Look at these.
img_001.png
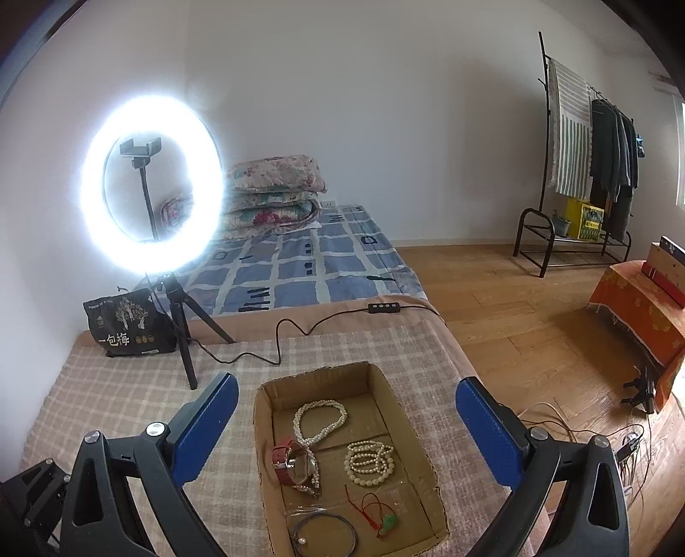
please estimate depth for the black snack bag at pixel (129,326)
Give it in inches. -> Approximately 16.6 inches
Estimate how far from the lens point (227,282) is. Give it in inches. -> Approximately 29.5 inches
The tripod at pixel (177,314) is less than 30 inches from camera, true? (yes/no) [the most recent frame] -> Yes
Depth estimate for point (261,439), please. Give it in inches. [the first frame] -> Approximately 10.7 inches
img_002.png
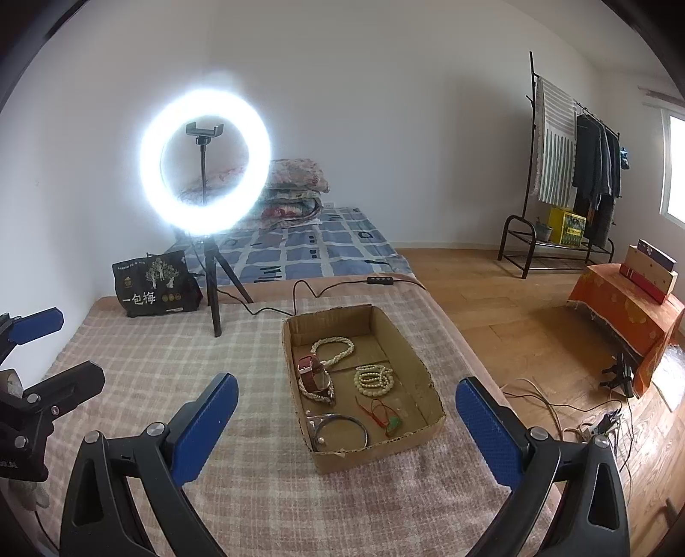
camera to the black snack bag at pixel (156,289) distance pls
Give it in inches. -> Approximately 20.3 inches
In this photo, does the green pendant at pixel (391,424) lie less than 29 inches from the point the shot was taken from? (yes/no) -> Yes
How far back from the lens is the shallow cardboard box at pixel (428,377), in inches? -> Approximately 12.9 inches
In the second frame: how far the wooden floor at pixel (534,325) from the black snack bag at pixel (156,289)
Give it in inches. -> Approximately 58.9 inches
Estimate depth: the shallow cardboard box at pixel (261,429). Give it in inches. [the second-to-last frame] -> Approximately 11.3 inches
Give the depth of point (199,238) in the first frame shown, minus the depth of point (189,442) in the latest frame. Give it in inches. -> 9.9 inches
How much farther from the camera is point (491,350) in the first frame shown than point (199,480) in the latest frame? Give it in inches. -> 25.3 inches
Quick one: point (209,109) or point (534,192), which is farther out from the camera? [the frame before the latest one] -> Point (534,192)
